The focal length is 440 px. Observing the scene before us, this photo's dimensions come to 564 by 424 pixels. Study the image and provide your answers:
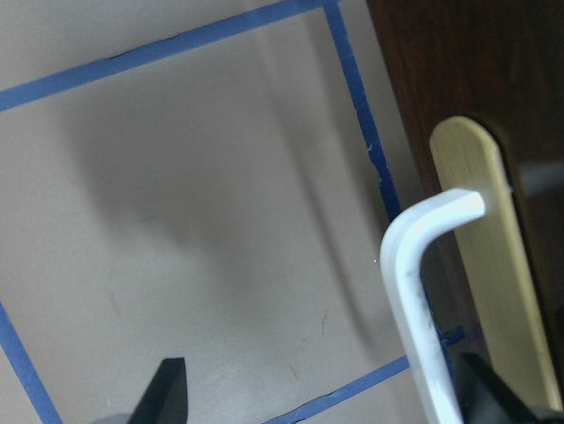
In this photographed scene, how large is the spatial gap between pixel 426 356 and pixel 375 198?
14.3cm

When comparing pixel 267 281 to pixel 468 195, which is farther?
pixel 267 281

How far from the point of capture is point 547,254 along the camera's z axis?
5.25 inches

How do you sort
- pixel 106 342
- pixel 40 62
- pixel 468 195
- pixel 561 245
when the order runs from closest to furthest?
pixel 561 245 → pixel 468 195 → pixel 40 62 → pixel 106 342

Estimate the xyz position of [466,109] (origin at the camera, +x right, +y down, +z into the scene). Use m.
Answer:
(0.061, -0.034, 0.145)

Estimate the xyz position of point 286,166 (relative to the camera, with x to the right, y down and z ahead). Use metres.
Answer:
(0.003, -0.028, 0.268)

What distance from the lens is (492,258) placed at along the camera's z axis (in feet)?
0.504

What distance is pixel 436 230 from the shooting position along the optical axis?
0.151 m

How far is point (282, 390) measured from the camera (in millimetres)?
286

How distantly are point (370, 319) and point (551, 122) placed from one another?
0.201 m

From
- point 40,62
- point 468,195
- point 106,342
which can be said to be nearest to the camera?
point 468,195

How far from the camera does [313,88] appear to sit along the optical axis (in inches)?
10.45

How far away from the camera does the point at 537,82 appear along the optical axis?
11.7cm

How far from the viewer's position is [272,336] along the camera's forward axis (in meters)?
0.280

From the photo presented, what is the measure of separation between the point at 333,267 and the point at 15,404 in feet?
0.666

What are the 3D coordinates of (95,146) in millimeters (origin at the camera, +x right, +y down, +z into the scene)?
(-104, -37, 244)

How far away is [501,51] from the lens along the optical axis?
0.124 m

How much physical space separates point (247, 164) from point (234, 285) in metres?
0.075

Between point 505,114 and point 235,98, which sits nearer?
point 505,114

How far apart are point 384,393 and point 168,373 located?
21.2cm

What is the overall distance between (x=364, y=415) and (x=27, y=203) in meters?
0.251

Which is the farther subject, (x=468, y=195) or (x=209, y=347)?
(x=209, y=347)

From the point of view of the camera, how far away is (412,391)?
307 mm
